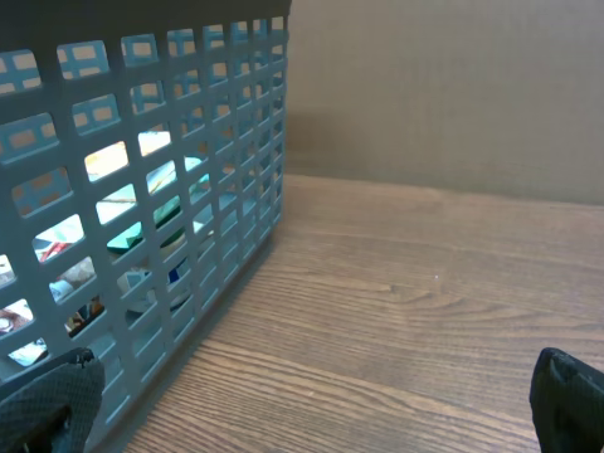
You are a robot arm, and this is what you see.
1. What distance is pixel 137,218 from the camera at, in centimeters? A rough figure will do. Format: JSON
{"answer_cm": 24}
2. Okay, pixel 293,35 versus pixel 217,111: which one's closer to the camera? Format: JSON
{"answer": "pixel 217,111"}
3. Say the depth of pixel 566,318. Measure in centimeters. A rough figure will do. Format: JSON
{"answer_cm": 37}
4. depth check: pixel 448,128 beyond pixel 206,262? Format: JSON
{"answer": true}
